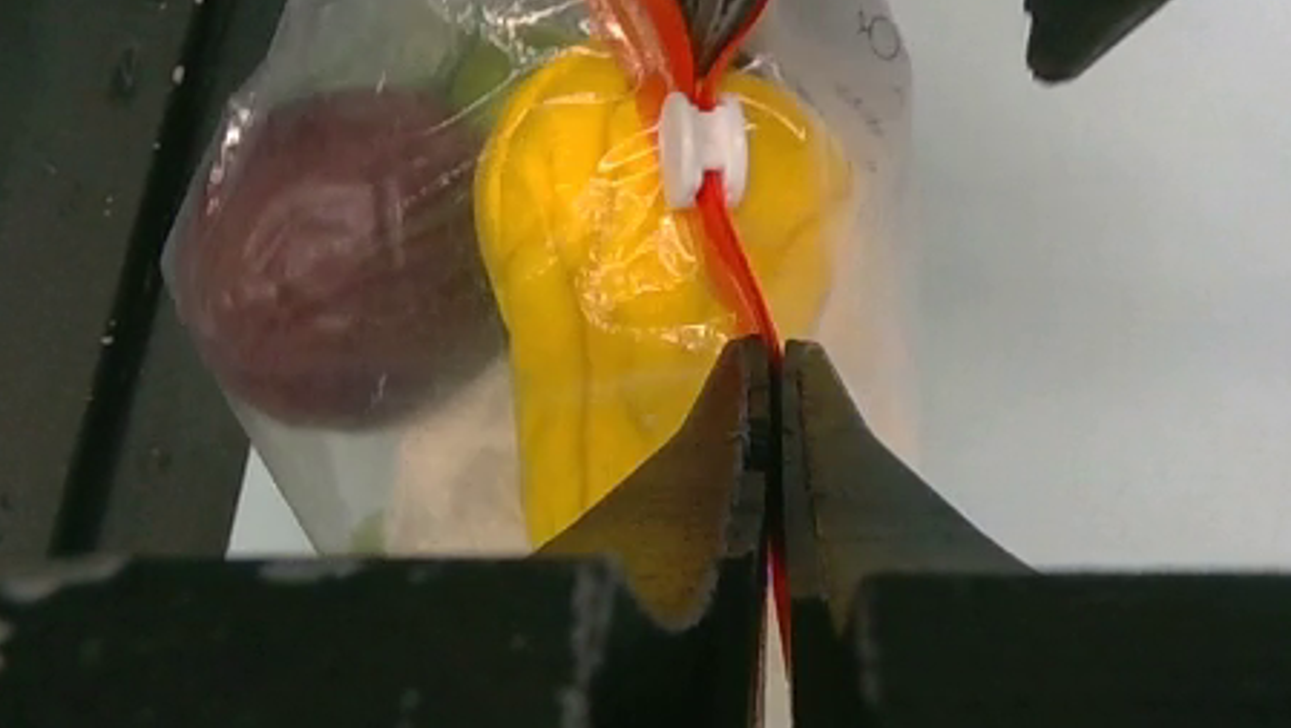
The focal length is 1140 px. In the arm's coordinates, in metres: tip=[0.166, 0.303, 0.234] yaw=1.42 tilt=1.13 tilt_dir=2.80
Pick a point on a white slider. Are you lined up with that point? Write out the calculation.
White slider: at (700, 145)
Going straight down, the gripper lands at: (522, 418)
Gap right in the picture ≈ -0.008 m (measured parallel to the ground, though from here the point appears right of the landing spot)
Gap up in the picture ≈ 0.031 m
Picture right, in the arm's axes = (cos(yaw), sin(yaw)) = (cos(1.42), sin(1.42)) = (0.150, 0.989)
Picture up, in the arm's axes = (-sin(yaw), cos(yaw)) = (-0.989, 0.150)
Move = gap right × picture right + gap up × picture up = -0.008 × (0.150, 0.989) + 0.031 × (-0.989, 0.150) = (-0.032, -0.003) m
Target = tip + move = (0.166, 0.303) + (-0.032, -0.003) = (0.134, 0.300) m
Length of the move = √((-0.032)² + (-0.003)²) = 0.032 m
Lined up (within 0.02 m)? 0.032 ≥ 0.02, so no
